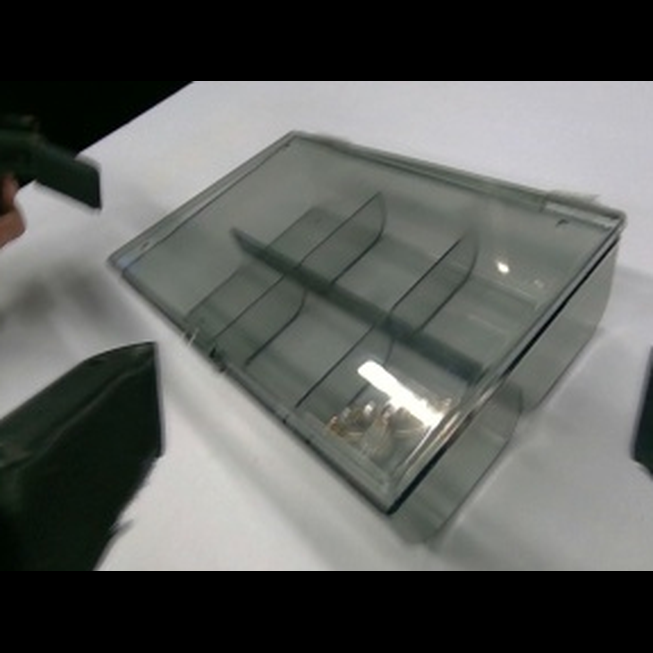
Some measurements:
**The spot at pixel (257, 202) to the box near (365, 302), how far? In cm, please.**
9.6 cm

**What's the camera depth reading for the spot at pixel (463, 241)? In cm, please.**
Looks like 23.3 cm.

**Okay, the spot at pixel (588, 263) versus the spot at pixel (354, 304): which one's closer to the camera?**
the spot at pixel (588, 263)

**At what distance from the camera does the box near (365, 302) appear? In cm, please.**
It's 22.9 cm away.

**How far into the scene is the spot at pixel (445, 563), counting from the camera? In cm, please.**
Estimated at 16.1 cm.

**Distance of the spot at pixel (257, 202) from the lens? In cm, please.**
Looks like 28.0 cm.

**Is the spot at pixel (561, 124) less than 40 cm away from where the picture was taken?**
yes

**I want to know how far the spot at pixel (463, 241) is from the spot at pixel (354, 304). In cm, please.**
Estimated: 6.1 cm.

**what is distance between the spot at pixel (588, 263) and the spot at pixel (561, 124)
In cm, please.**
That's roughly 16.8 cm.

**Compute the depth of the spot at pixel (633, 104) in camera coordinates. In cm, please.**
Around 27.5 cm.

